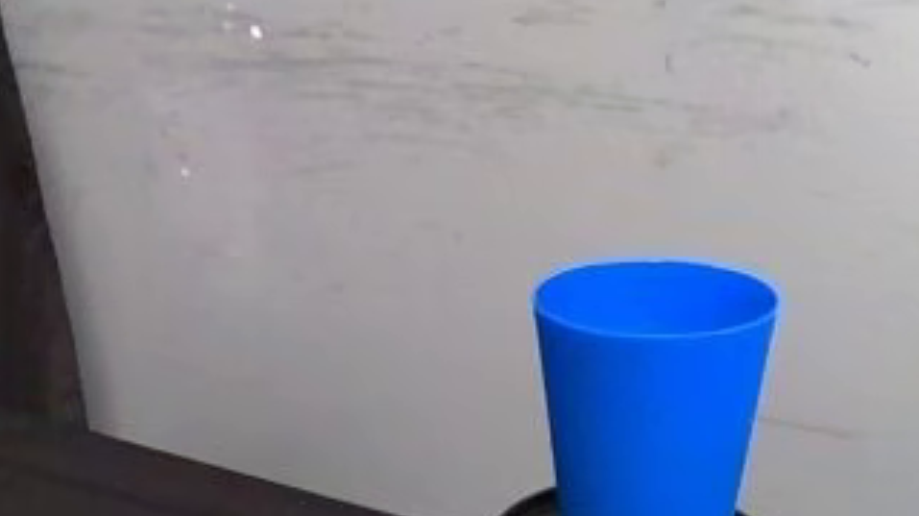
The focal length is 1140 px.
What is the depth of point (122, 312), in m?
1.03
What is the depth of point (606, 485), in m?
0.30
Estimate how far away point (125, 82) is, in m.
0.93
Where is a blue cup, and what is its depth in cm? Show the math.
Pixel: (652, 344)
Edges: (551, 430), (750, 430)
Span in the image = 750 - 551 = 199 px
Actual span ≈ 5.0 cm
Distance = focal length × actual span / span in the image = 1140 × 5.0 / 199 = 28.6 cm
